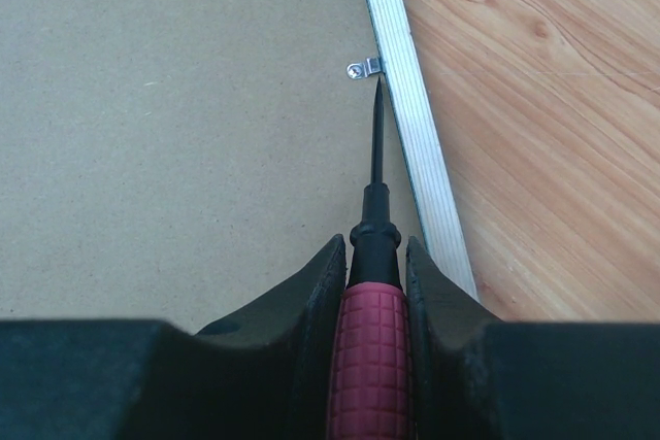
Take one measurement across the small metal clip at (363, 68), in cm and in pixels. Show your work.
Physical size: about 1.6 cm
Opposite edges: (347, 75), (380, 63)
Size in the image = sqrt((380 - 347)^2 + (75 - 63)^2) = 35 px
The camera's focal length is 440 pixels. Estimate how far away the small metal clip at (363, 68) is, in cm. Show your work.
Depth = focal length * physical size / size in the image = 440 * 1.6 / 35 = 20.1 cm
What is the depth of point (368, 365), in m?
0.104
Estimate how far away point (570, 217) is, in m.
0.198
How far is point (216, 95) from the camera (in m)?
0.202
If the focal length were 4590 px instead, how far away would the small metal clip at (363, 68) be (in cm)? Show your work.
Depth = focal length * physical size / size in the image = 4590 * 1.6 / 35 = 209.8 cm
